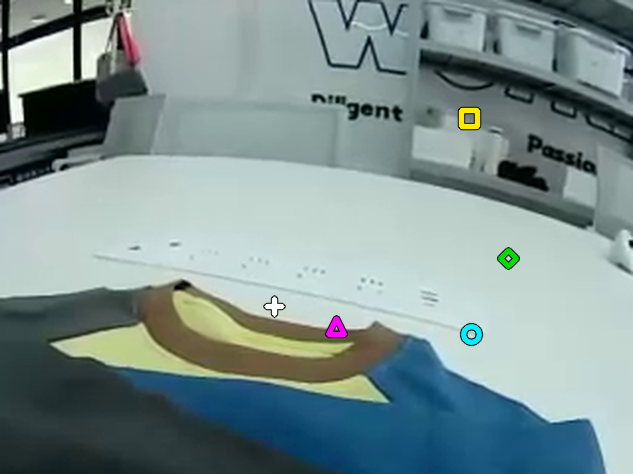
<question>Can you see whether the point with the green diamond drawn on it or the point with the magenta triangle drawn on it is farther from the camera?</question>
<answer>The point with the green diamond drawn on it</answer>
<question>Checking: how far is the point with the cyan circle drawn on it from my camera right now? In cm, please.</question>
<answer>24.4 cm</answer>
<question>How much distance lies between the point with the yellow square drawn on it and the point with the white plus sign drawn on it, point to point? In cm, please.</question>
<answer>238.2 cm</answer>
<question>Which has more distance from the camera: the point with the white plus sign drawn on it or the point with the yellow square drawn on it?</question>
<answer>The point with the yellow square drawn on it</answer>
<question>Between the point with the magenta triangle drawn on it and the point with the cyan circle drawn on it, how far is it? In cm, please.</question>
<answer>8.8 cm</answer>
